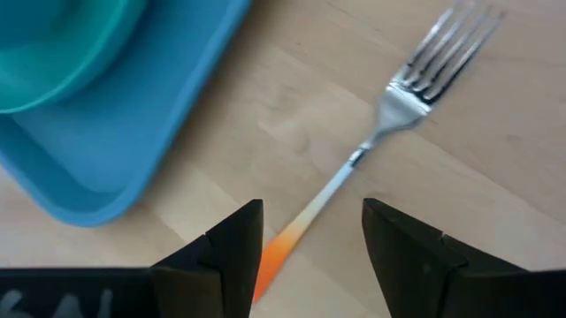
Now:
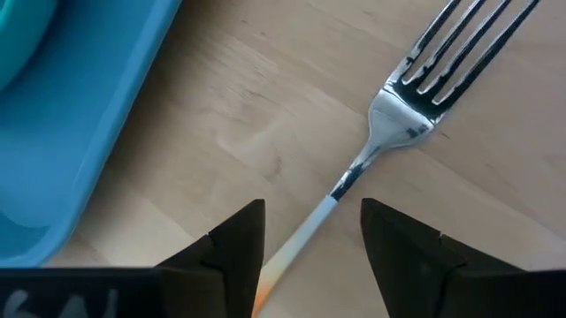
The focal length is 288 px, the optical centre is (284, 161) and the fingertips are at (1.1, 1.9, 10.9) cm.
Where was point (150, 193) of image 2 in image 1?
[202, 165]
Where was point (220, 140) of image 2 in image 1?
[261, 124]
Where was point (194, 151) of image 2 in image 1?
[239, 132]
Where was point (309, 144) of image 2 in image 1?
[331, 127]
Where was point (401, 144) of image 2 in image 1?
[402, 127]
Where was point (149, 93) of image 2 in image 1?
[206, 88]
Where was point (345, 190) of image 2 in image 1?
[357, 162]
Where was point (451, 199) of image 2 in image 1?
[439, 170]
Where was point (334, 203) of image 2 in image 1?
[348, 173]
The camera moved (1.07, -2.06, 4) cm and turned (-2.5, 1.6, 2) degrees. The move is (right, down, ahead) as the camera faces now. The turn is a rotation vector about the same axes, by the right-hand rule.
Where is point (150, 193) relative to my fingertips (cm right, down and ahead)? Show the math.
In image 1: (202, 165)
Lens distortion: small
Corrected for the turn = (202, 165) rotated by (2.5, -1.6, -2) degrees = (193, 155)
Shift in x = 193 - 150 = 43 px
Pixels from centre = 193 - 284 = -91 px
Depth = (focal length * move right - pixels from centre * move ahead) / shift = (288 * 1.07 - (-91) * 4) / 43 = (308.16 - (-364)) / 43 = 672.16 / 43 = 15.6 cm
Right of the camera = (x - centre x) * depth / focal length = (150 - 284) * 15.6 / 288 = -7.3 cm
Down from the camera = (y - centre y) * depth / focal length = (193 - 161) * 15.6 / 288 = 1.7 cm
Offset = (right, down, depth) - fingertips = (-7.3, 1.7, 15.6) - (1.1, 1.9, 10.9) = (-8.4, -0.2, 4.7) cm
Would closing now pinch that exact spot? no
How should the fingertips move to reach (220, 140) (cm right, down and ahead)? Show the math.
In image 1: (261, 124)
Lens distortion: small
Corrected for the turn = (261, 124) rotated by (2.5, -1.6, -2) degrees = (251, 112)
Shift in x = 251 - 220 = 31 px
Pixels from centre = 251 - 284 = -33 px
Depth = (focal length * move right - pixels from centre * move ahead) / shift = (288 * 1.07 - (-33) * 4) / 31 = (308.16 - (-132)) / 31 = 440.16 / 31 = 14.2 cm
Right of the camera = (x - centre x) * depth / focal length = (220 - 284) * 14.2 / 288 = -3.2 cm
Down from the camera = (y - centre y) * depth / focal length = (140 - 161) * 14.2 / 288 = -1.0 cm
Offset = (right, down, depth) - fingertips = (-3.2, -1.0, 14.2) - (1.1, 1.9, 10.9) = (-4.3, -2.9, 3.3) cm
Would closing now pinch that exact spot? no
